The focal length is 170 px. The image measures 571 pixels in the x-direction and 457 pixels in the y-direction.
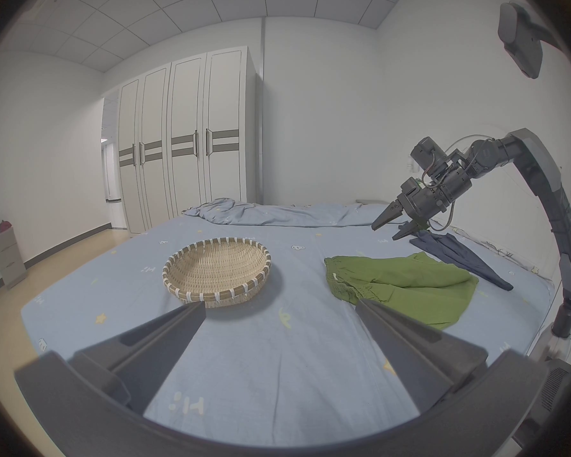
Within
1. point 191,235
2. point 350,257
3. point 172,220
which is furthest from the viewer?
point 172,220

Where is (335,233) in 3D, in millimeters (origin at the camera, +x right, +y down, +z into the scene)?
(247, 27, 807)

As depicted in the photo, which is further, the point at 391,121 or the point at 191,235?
the point at 391,121

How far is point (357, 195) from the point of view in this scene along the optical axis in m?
1.906

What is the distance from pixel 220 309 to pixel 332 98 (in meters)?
2.165

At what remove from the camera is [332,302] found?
0.367 metres

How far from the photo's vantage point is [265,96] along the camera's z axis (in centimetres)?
154.8

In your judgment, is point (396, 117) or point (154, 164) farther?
point (396, 117)

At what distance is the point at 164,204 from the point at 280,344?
1.729m

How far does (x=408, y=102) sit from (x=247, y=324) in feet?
7.509

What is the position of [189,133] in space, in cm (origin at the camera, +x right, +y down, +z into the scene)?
(-85.9, -85.7, 122.1)

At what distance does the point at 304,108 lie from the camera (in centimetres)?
160.0

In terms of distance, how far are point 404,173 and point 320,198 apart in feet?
3.419

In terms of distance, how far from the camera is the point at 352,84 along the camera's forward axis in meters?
1.467

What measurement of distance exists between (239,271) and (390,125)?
229.2cm

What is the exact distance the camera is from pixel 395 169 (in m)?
1.752

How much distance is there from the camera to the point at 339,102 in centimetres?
155.7

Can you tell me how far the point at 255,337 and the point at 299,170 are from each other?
179.3cm

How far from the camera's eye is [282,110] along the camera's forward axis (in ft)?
5.280

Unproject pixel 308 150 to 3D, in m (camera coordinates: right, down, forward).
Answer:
(0.264, -0.877, 1.757)

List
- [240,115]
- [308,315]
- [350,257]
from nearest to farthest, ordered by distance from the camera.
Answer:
[308,315], [350,257], [240,115]

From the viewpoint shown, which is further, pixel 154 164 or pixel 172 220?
pixel 154 164

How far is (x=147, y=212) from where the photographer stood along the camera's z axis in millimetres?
1433
